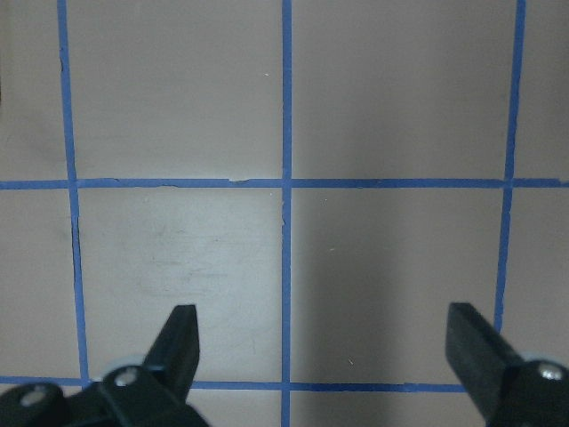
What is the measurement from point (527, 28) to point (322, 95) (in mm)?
220

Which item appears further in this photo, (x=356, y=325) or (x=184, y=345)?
(x=356, y=325)

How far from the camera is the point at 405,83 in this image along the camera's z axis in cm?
43.5

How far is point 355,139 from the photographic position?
1.456 feet

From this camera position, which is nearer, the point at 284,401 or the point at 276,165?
the point at 276,165

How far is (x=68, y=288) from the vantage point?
47.5 cm

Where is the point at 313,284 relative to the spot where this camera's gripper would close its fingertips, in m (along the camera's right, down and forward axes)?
(0.013, 0.042, 0.307)

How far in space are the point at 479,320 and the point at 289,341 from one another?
37.2 cm

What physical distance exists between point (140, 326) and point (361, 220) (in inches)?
11.00

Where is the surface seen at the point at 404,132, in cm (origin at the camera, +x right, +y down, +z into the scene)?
(12.0, -8.5, 44.1)

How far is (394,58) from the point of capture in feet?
1.417

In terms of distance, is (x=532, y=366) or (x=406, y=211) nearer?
(x=532, y=366)

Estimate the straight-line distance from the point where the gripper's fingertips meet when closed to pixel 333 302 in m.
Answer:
0.317

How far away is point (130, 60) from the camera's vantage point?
440 millimetres

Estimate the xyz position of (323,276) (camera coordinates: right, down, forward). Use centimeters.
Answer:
(3.5, 7.2, 46.4)

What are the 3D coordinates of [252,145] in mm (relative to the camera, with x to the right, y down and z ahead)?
(-42, -71, 448)

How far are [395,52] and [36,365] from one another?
21.20 inches

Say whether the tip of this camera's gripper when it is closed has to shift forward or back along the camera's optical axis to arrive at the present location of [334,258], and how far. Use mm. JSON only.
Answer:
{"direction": "forward", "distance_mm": 302}

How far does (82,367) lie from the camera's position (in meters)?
0.487

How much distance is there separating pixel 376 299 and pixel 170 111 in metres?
0.305

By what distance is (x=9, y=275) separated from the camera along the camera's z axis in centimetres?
47.5

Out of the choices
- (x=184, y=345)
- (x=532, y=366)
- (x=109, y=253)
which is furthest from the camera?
(x=109, y=253)

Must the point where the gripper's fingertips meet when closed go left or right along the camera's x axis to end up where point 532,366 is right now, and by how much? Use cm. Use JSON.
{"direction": "right", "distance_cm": 4.7}

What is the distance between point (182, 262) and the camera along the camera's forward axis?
1.532 ft

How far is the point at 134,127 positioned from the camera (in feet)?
1.473

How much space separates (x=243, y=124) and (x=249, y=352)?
258 mm

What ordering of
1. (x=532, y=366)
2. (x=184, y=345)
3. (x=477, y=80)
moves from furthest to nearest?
(x=477, y=80), (x=184, y=345), (x=532, y=366)
